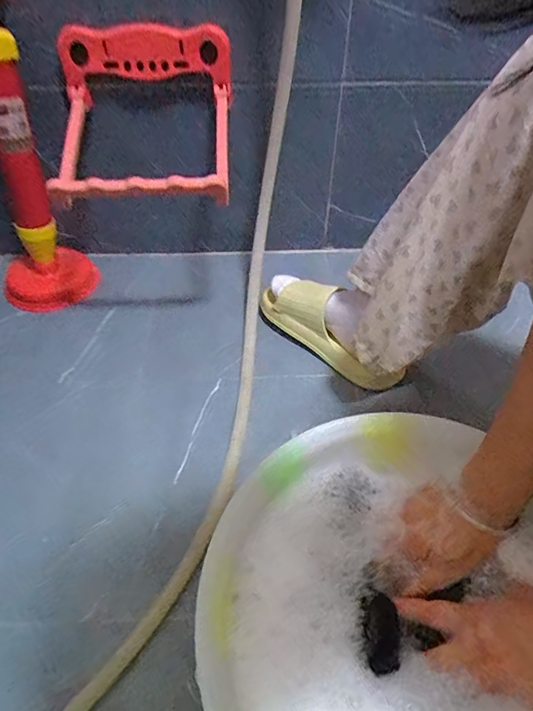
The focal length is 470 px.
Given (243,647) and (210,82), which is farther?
(210,82)

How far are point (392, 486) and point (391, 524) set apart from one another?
4.2cm

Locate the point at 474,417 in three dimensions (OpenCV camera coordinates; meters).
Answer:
(0.296, 0.088, 0.661)

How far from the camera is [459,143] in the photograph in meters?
0.42

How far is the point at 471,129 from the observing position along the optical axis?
0.42m

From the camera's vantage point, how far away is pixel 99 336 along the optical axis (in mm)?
713

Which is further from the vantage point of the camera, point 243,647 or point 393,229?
point 393,229

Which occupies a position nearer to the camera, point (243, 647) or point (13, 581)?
point (243, 647)

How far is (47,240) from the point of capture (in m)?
0.74

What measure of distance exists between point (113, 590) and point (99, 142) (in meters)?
0.58

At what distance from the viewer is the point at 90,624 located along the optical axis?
0.46 meters

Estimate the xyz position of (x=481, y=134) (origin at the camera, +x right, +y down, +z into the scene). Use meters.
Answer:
(0.193, -0.198, 0.418)

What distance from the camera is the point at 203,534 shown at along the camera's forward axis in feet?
1.65

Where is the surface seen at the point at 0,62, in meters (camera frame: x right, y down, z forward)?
(-0.351, -0.387, 0.615)

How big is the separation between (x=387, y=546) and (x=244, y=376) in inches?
11.65

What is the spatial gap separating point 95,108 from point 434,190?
500 mm

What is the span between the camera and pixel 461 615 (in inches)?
15.40

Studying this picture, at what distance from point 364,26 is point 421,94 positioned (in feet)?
0.42

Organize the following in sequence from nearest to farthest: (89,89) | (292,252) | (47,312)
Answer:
(89,89) < (47,312) < (292,252)

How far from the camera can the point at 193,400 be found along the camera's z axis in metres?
0.64

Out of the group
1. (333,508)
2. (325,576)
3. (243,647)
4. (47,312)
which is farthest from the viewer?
(47,312)

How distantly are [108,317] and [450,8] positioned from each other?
25.57 inches

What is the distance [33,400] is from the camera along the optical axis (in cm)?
62.9
